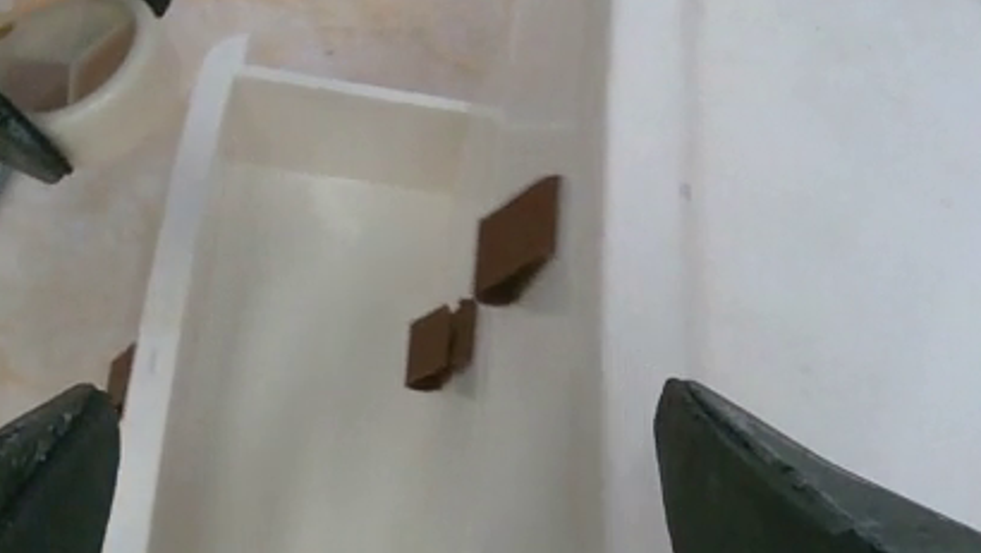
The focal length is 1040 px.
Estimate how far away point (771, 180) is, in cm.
21.5
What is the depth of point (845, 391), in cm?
19.9
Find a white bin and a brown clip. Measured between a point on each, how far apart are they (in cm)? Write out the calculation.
White bin: pixel (960, 82), depth ≈ 23.6 cm
Brown clip: pixel (515, 233), depth ≈ 24.2 cm
Difference in the image plane ≈ 10.8 cm
Depth difference = 24.2 − 23.6 = 0.6 cm
Straight-line distance = √(difference in the image plane² + depth difference²) = √(10.8² + 0.6²) = 10.8 cm
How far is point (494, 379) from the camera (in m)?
0.27
